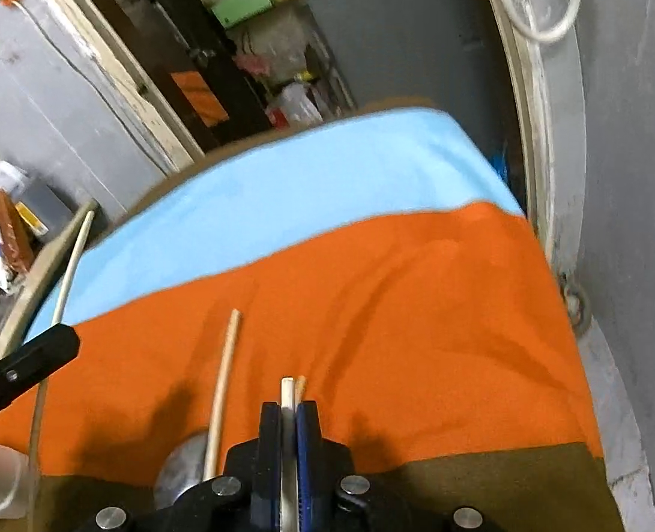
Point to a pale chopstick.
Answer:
[288, 388]

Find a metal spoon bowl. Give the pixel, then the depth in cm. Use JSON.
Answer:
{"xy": [183, 463], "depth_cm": 15.1}

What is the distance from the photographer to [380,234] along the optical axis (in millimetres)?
219

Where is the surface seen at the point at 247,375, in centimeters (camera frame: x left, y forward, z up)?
(4.1, 18.1, -5.6)

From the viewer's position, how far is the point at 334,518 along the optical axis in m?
0.06

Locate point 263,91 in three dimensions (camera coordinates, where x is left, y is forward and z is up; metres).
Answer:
(0.266, 1.537, 0.804)

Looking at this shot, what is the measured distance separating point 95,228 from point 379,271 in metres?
0.77

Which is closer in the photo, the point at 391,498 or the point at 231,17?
the point at 391,498

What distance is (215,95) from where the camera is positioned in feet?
4.23

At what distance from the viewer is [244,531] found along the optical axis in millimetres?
54

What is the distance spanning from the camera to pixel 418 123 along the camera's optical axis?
0.976 ft

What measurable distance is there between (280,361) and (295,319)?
2.6cm

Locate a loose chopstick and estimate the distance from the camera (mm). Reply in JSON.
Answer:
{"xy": [222, 388], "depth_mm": 177}

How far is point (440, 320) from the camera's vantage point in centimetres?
16.7

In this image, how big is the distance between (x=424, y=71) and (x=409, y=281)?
0.94m

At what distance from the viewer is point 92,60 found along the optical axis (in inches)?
19.83

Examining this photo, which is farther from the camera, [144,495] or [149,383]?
[149,383]

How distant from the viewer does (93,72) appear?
1.705 feet

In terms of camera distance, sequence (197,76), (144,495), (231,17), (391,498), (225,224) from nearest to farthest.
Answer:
1. (391,498)
2. (144,495)
3. (225,224)
4. (197,76)
5. (231,17)

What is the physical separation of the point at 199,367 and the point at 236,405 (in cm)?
4.1
